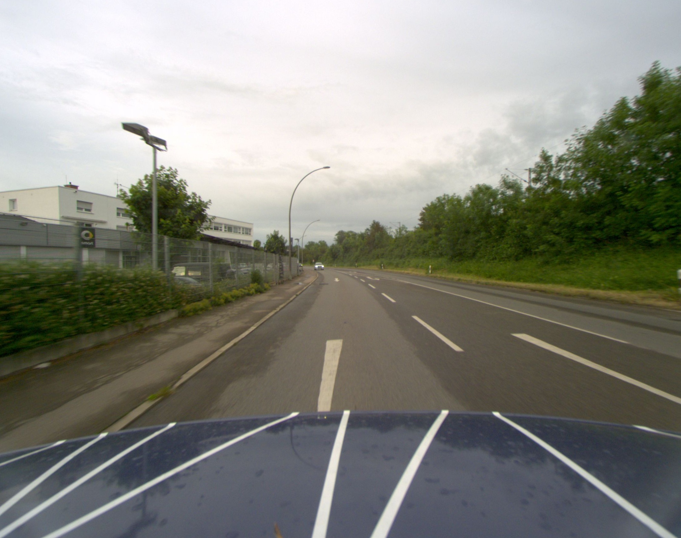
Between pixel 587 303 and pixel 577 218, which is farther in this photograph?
pixel 577 218

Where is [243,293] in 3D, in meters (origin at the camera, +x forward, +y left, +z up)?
(12.47, 4.08, -1.03)

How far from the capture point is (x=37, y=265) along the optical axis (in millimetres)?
4749

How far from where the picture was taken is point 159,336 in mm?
6505

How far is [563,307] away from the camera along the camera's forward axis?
9.08m

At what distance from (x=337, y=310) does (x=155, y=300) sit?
534 cm

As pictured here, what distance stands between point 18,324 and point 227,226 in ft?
202

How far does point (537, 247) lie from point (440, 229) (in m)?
17.5

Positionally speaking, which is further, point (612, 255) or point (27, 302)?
point (612, 255)

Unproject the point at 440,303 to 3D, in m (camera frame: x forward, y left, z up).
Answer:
(10.65, -3.73, -1.25)

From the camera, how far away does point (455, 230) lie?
2862 centimetres

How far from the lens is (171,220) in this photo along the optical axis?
10.8 m

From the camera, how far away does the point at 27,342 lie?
13.9 feet

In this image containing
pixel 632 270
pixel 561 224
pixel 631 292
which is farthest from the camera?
pixel 561 224

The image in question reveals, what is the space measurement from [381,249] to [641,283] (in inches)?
1928

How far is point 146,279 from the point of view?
265 inches

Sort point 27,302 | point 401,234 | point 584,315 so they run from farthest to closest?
1. point 401,234
2. point 584,315
3. point 27,302

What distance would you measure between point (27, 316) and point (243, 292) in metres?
8.44

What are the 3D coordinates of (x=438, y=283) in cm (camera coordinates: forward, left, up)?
(1969, -672, -97)

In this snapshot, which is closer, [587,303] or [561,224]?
[587,303]

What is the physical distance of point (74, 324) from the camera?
488 cm

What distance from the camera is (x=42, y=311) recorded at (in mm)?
4556

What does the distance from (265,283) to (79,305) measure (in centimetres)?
1245
